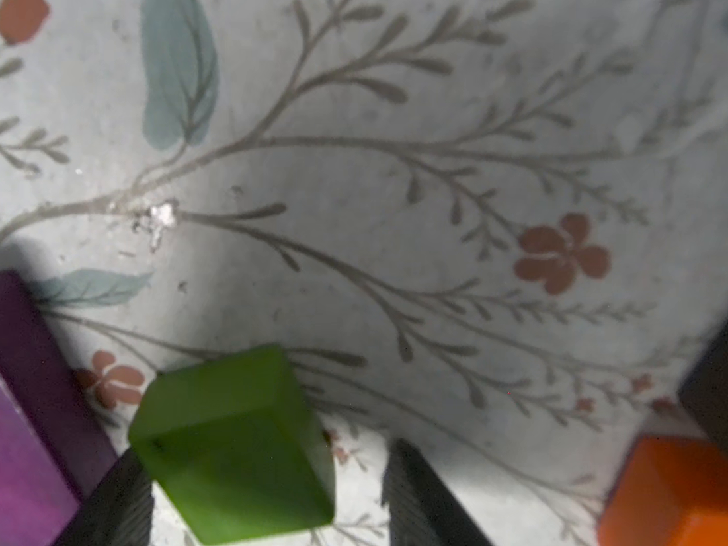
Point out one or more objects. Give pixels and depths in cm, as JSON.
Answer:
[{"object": "small green cube", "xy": [234, 443], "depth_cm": 8.0}]

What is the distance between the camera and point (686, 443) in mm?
102

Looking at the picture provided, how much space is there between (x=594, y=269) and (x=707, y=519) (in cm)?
4.3

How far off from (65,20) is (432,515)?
0.092 metres

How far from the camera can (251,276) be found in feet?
0.257

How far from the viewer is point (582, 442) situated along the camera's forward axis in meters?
0.103

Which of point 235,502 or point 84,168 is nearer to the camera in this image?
point 84,168

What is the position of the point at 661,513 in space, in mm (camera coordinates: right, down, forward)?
(51, 39, 97)

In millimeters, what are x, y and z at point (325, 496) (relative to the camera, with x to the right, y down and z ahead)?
(-8, 39, 90)

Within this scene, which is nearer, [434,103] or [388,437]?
[434,103]

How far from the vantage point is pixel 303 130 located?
6.6 centimetres

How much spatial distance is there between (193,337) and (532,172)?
0.065 meters

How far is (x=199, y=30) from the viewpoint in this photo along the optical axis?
0.187 feet

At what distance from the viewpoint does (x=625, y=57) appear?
0.215ft

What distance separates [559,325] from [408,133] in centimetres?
4.3

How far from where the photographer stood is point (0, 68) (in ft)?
0.184

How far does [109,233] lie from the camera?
0.071 metres

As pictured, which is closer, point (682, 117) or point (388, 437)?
point (682, 117)
